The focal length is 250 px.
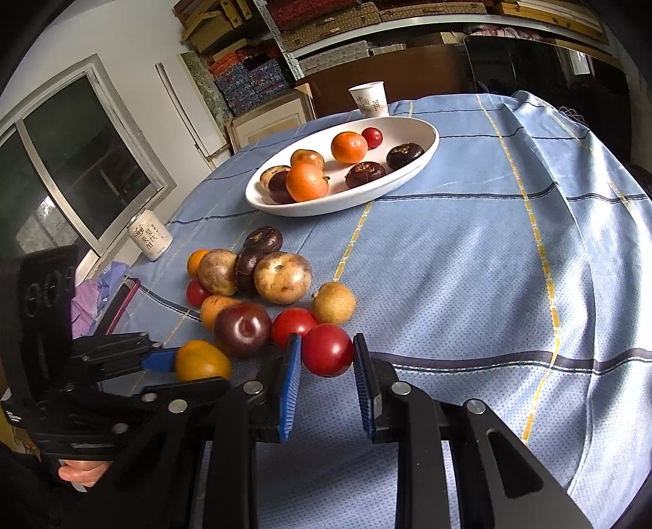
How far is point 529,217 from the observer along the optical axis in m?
0.153

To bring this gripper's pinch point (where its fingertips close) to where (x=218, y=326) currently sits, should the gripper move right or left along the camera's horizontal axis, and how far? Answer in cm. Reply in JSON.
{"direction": "left", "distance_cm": 7.0}

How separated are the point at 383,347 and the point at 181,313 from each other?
0.220 meters

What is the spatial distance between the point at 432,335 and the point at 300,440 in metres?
0.096

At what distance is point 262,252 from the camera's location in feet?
0.681

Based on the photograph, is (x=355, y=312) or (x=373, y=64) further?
(x=373, y=64)

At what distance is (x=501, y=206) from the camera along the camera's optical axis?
6.85 inches

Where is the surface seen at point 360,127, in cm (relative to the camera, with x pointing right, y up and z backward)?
(5.3, 24.4, -35.3)

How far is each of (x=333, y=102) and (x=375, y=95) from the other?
37.25 inches

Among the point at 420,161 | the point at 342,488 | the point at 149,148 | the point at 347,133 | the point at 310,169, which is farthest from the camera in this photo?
the point at 149,148

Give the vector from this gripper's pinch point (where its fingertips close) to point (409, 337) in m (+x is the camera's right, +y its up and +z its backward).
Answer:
(0.047, 0.001, -0.009)

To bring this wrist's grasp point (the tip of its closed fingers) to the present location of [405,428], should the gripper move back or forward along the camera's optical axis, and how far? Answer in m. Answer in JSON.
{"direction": "back", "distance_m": 0.069}

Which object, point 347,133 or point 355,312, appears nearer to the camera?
point 355,312

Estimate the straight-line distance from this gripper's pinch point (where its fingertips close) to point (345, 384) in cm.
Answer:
2.6

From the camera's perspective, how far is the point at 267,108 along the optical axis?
1215 mm

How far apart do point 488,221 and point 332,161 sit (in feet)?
0.784

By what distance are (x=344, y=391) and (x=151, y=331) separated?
0.253 meters

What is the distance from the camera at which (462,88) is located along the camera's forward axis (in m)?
0.795

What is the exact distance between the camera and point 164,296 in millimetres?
287

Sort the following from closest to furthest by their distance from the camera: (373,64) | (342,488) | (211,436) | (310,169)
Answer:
1. (211,436)
2. (342,488)
3. (310,169)
4. (373,64)

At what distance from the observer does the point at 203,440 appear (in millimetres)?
60

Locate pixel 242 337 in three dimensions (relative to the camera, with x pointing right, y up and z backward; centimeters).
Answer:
(-5.1, -3.6, -14.1)

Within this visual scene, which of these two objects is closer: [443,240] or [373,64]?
[443,240]

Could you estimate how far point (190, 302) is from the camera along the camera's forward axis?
0.226 meters

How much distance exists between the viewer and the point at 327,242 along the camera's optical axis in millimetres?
225

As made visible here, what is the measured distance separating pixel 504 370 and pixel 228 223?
36.4cm

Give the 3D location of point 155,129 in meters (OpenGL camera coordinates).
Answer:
(-1.003, 0.863, -1.006)
